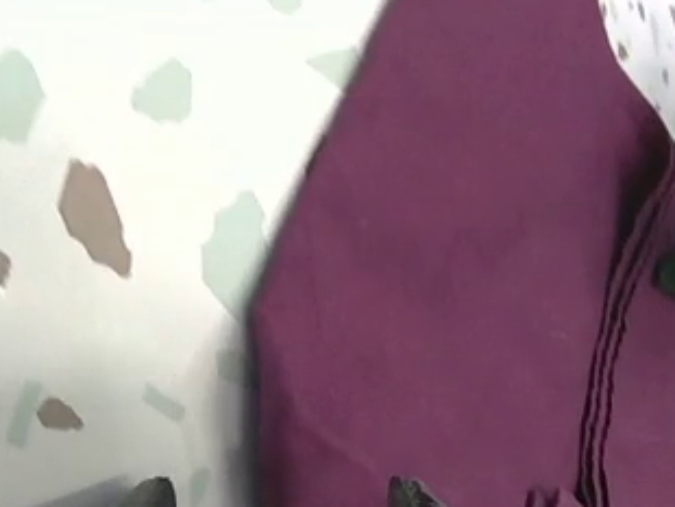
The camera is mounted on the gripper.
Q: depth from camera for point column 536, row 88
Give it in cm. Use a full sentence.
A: The z-distance from the camera to point column 536, row 88 is 29.0 cm.
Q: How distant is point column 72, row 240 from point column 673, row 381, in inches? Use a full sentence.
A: Taking depth into account, point column 673, row 381 and point column 72, row 240 are 12.3 in apart.
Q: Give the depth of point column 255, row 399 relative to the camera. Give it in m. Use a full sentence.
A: From the viewpoint of this photo, point column 255, row 399 is 0.171 m away.
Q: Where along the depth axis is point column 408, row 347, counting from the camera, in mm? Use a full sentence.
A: The distance from the camera to point column 408, row 347 is 216 mm.
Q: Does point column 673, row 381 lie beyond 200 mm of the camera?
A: yes
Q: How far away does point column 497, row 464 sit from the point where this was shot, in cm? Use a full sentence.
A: Looking through the camera, point column 497, row 464 is about 25.0 cm away.
